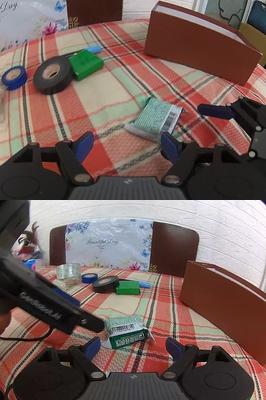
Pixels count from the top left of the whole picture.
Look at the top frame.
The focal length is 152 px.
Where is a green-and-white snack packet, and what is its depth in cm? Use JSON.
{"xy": [155, 119], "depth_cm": 18.6}
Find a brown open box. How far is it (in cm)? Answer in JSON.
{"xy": [200, 43], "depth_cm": 27.8}
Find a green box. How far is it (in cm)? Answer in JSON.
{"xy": [87, 65], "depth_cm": 26.6}
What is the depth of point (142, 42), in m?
0.387
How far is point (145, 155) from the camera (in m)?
0.176
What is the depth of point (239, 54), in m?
0.259
